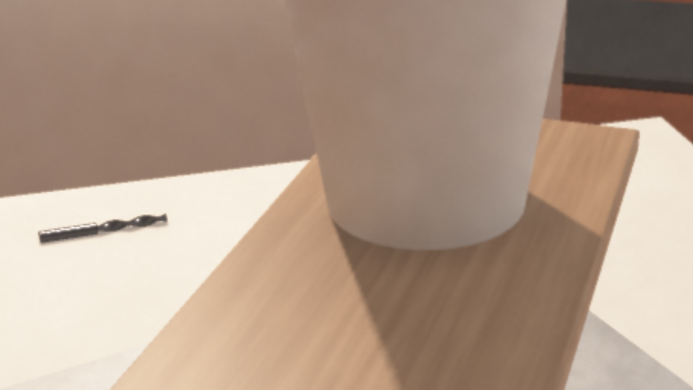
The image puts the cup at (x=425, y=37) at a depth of 10.0 inches.
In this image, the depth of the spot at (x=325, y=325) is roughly 10.2 inches.
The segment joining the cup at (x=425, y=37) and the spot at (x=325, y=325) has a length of 2.6 inches.
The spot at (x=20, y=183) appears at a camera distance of 42.9 inches.
